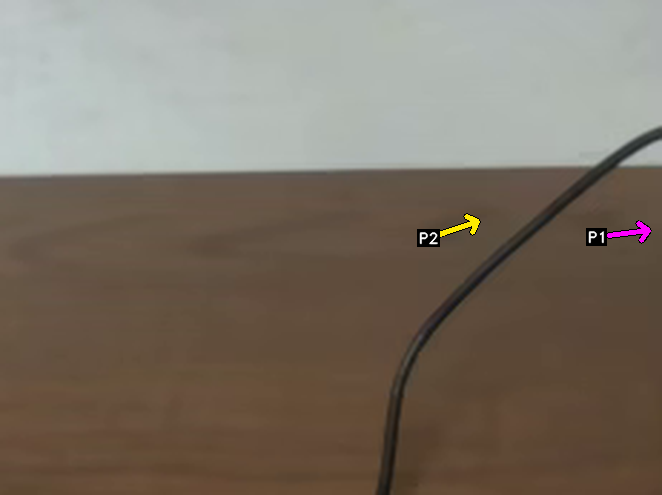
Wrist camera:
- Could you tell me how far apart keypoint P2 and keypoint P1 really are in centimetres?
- 9.9 cm
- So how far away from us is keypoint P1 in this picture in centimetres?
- 52.3 cm
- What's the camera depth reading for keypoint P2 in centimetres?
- 54.5 cm
